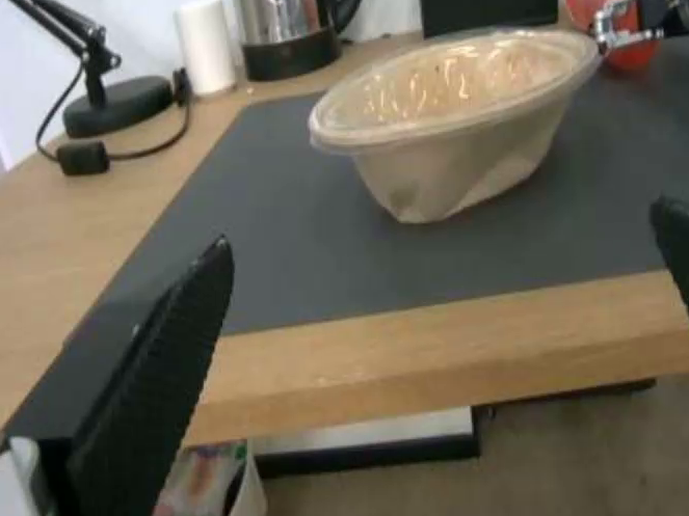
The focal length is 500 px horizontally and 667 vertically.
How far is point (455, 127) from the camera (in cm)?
28.0
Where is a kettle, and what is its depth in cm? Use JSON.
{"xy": [291, 14], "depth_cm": 71.0}
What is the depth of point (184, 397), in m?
0.097
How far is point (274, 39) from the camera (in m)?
0.716
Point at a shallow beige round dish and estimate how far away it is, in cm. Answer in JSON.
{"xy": [444, 123], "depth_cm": 27.9}
